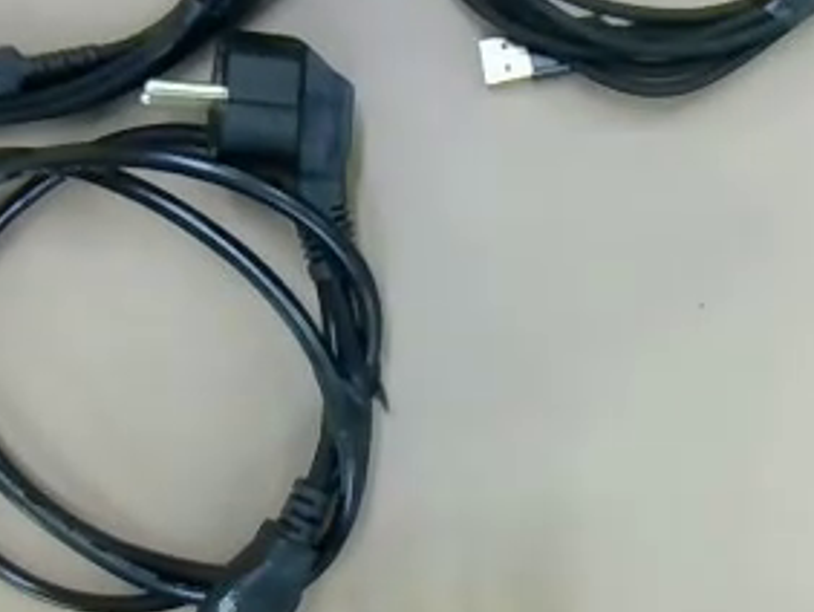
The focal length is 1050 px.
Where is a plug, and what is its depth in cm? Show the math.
Location: (278, 105)
Endpoints: (243, 167), (312, 50)
Span in pixels = √((312 − 243)² + (167 − 50)²) = 136 px
True span ≈ 3.5 cm
Depth = focal length × true span / span in pixels = 1050 × 3.5 / 136 = 27.0 cm
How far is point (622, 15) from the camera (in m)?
0.25
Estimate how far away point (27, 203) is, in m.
0.29
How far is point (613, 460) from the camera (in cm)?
29.8
